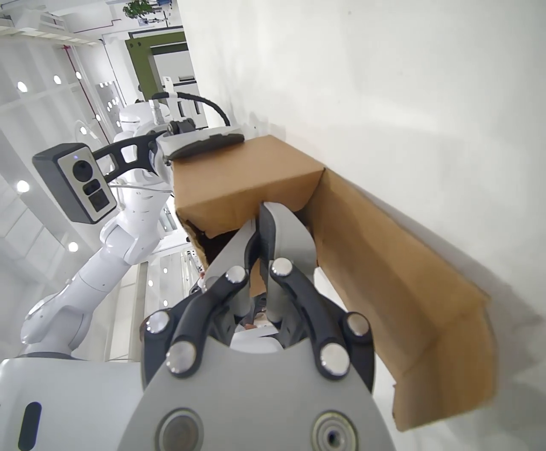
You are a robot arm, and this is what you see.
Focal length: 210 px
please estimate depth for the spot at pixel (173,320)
0.07 m
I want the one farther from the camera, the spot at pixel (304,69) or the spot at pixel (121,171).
the spot at pixel (121,171)
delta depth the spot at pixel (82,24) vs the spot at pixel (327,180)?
4.31 m
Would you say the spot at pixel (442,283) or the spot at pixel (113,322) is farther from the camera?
the spot at pixel (113,322)
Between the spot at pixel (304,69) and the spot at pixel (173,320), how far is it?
0.12 m
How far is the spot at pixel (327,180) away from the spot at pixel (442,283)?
0.07 m
